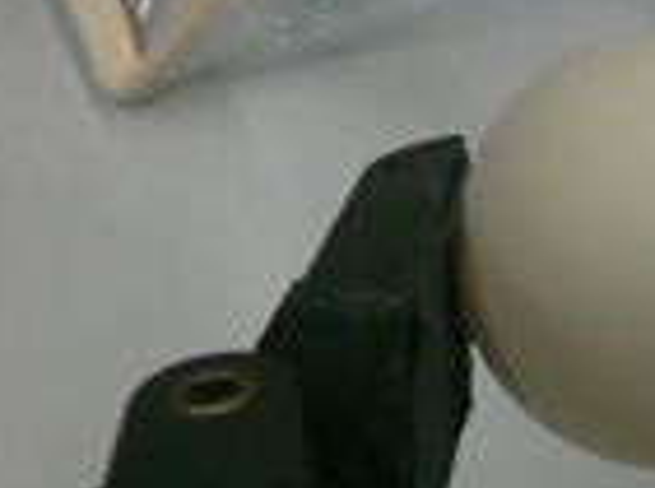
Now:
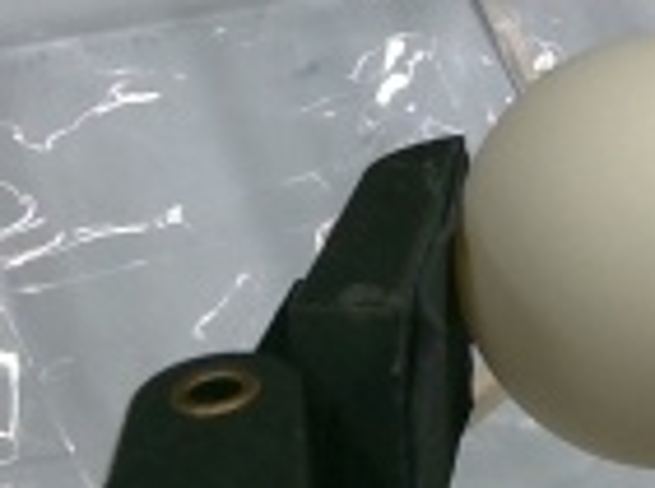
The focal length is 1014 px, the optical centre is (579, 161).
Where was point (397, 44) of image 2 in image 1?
out of view
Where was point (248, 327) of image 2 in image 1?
out of view
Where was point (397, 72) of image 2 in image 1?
out of view
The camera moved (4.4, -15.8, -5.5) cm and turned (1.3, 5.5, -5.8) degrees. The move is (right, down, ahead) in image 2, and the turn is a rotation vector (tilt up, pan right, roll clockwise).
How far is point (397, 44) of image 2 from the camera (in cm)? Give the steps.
In image 1: out of view, so can't triangulate
Depth: about 41.7 cm
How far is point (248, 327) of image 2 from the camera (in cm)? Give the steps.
In image 1: out of view, so can't triangulate
Depth: about 33.9 cm
